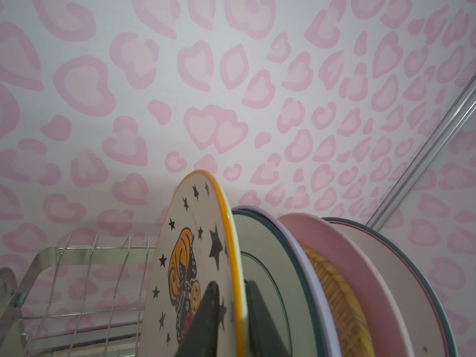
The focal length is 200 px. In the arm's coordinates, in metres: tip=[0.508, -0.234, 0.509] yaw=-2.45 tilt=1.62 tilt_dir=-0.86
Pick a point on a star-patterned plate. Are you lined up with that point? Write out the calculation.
Star-patterned plate: at (193, 247)
Going straight down, the gripper lands at: (228, 293)
Error right in the picture ~ -0.020 m
Error up in the picture ~ 0.039 m
Picture right, in the arm's axes = (cos(yaw), sin(yaw)) = (cos(-2.45), sin(-2.45)) = (-0.770, -0.638)
Picture up, in the arm's axes = (-sin(yaw), cos(yaw)) = (0.638, -0.770)
Move = error right * picture right + error up * picture up = -0.020 * (-0.770, -0.638) + 0.039 * (0.638, -0.770) = (0.040, -0.017) m
New position = tip + move = (0.508, -0.234) + (0.040, -0.017) = (0.548, -0.251) m
Distance to move = sqrt(0.040**2 + (-0.017)**2) = 0.043 m
Lined up (within 0.02 m)? 0.043 >= 0.02, so no
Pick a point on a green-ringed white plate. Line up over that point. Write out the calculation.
Green-ringed white plate: at (264, 278)
Going straight down, the gripper lands at: (228, 293)
Error right in the picture ~ 0.043 m
Error up in the picture ~ 0.050 m
Picture right, in the arm's axes = (cos(yaw), sin(yaw)) = (cos(-2.45), sin(-2.45)) = (-0.770, -0.638)
Picture up, in the arm's axes = (-sin(yaw), cos(yaw)) = (0.638, -0.770)
Move = error right * picture right + error up * picture up = 0.043 * (-0.770, -0.638) + 0.050 * (0.638, -0.770) = (-0.001, -0.066) m
New position = tip + move = (0.508, -0.234) + (-0.001, -0.066) = (0.507, -0.300) m
Distance to move = sqrt((-0.001)**2 + (-0.066)**2) = 0.066 m
Lined up before moving (within 0.02 m)? 0.066 >= 0.02, so no
